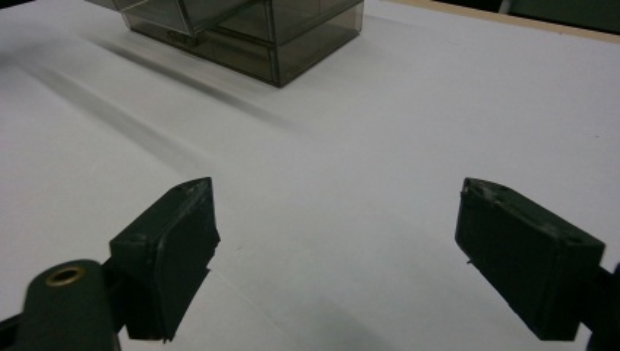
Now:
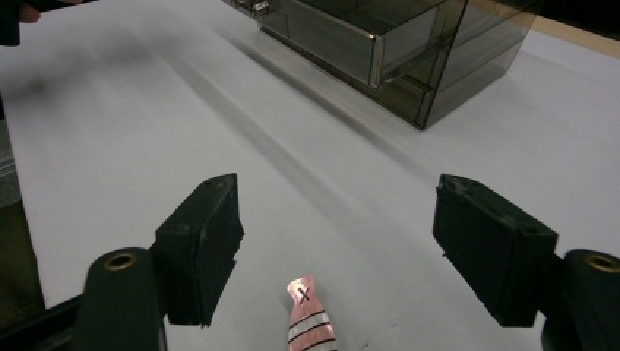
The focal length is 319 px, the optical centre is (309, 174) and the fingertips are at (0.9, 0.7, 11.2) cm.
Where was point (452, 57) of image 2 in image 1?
[275, 7]
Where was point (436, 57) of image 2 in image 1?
[265, 13]
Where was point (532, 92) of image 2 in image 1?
[382, 46]
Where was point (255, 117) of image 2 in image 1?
[117, 103]
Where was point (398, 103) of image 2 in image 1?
[259, 69]
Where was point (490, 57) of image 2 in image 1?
[330, 16]
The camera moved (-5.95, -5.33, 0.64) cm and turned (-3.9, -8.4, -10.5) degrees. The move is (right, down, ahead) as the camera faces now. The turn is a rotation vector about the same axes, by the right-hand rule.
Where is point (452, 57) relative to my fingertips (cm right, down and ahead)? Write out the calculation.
Same point in image 1: (275, 7)
Lens distortion: small
Corrected for the turn = (275, 7) rotated by (3.9, 8.4, 10.5) degrees = (356, -21)
Parallax in x = 356 - 452 = -96 px
Pixels from centre = 356 - 309 = 47 px
Depth = (focal length * move right - pixels from centre * move ahead) / parallax = (319 * (-5.95) - 47 * 0.64) / (-96) = (-1898.05 - 30.08) / (-96) = -1928.13 / (-96) = 20.1 cm
Right of the camera = (x - centre x) * depth / focal length = (452 - 309) * 20.1 / 319 = 9.0 cm
Down from the camera = (y - centre y) * depth / focal length = (57 - 174) * 20.1 / 319 = -7.4 cm
From the fingertips = (right, down, depth) - fingertips = (9.0, -7.4, 20.1) - (0.9, 0.7, 11.2) = (8.1, -8.1, 8.9) cm
Between the fingers? no
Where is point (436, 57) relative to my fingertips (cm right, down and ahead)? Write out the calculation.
Same point in image 1: (265, 13)
Lens distortion: small
Corrected for the turn = (265, 13) rotated by (3.9, 8.4, 10.5) degrees = (344, -16)
Parallax in x = 344 - 436 = -92 px
Pixels from centre = 344 - 309 = 35 px
Depth = (focal length * move right - pixels from centre * move ahead) / parallax = (319 * (-5.95) - 35 * 0.64) / (-92) = (-1898.05 - 22.4) / (-92) = -1920.45 / (-92) = 20.9 cm
Right of the camera = (x - centre x) * depth / focal length = (436 - 309) * 20.9 / 319 = 8.3 cm
Down from the camera = (y - centre y) * depth / focal length = (57 - 174) * 20.9 / 319 = -7.7 cm
From the fingertips = (right, down, depth) - fingertips = (8.3, -7.7, 20.9) - (0.9, 0.7, 11.2) = (7.4, -8.4, 9.7) cm
Between the fingers? no
